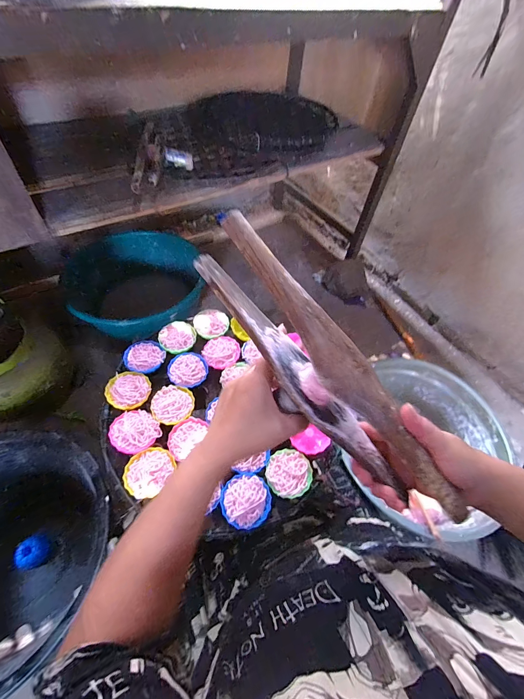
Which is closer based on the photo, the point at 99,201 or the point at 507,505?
the point at 507,505

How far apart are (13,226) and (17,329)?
0.899 ft

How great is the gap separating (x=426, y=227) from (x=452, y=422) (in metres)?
0.636

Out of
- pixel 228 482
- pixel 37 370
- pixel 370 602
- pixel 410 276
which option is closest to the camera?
pixel 370 602

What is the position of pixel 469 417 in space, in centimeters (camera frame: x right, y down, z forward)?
(54.4, 17.9, 78.5)

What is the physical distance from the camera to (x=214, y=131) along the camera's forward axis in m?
0.759

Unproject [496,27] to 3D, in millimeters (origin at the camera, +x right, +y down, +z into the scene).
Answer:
(517, -711, 660)

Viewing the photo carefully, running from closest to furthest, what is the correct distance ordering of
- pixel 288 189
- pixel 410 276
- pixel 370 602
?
pixel 370 602, pixel 410 276, pixel 288 189

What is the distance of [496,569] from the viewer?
2.235 feet

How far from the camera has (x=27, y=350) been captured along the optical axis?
0.719 meters

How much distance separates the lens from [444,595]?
247mm

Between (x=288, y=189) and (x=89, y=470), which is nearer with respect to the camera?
(x=89, y=470)

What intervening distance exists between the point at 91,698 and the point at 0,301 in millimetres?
775

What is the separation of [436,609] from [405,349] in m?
0.922

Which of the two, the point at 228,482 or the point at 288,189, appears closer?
the point at 228,482

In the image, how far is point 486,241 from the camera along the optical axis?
879mm

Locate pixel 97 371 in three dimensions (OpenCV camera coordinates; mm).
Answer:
(-517, 69, 944)

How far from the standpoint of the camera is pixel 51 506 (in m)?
0.710

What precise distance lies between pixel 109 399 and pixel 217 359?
170mm

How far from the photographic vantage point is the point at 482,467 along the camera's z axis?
0.864 feet

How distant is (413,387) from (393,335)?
0.271 m

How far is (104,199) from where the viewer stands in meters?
0.641

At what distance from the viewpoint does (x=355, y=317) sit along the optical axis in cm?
117.5
